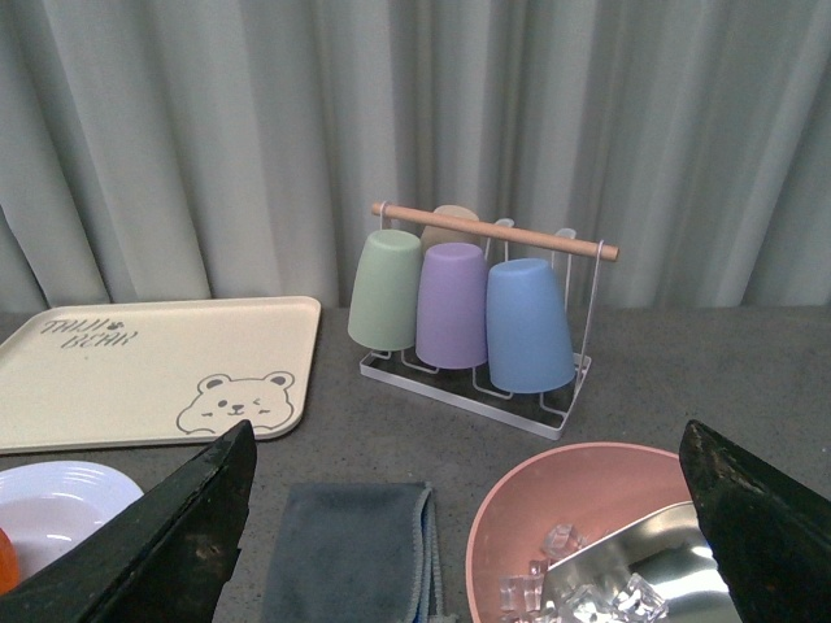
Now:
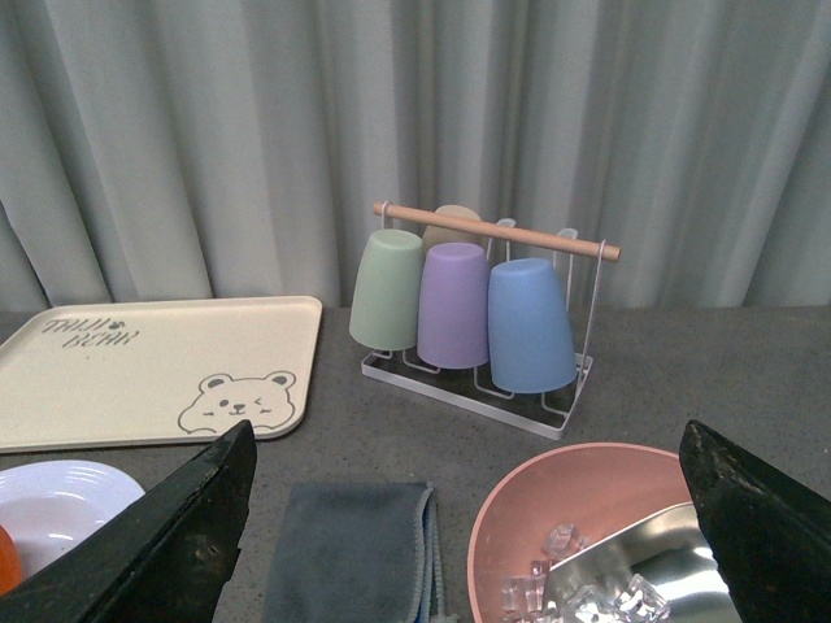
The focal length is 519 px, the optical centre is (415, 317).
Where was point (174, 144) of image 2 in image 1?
[172, 145]
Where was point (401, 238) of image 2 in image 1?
[400, 238]
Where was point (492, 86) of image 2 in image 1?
[490, 86]
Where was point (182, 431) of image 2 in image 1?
[180, 432]
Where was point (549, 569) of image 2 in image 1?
[548, 568]
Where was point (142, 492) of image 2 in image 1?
[141, 493]
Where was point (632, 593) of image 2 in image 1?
[631, 593]
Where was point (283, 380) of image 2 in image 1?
[282, 381]
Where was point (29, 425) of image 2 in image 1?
[27, 426]
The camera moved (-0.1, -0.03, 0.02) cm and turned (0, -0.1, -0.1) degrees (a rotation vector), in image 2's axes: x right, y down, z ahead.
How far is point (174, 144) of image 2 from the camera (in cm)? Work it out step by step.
Match in image 1: (172, 145)
Lens distortion: small
Without the rotation = (172, 145) rotated by (0, 0.1, 0.1) degrees = (173, 145)
Parallax in x = 173 − 174 = -1 px, too small to triangulate
Depth ≈ 62.9 cm
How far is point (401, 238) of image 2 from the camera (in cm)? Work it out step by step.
Match in image 1: (400, 238)
Lens distortion: small
Without the rotation = (400, 238) rotated by (0, 0.1, 0.1) degrees = (401, 238)
Parallax in x = 401 − 401 = 0 px, too small to triangulate
Depth ≈ 51.4 cm
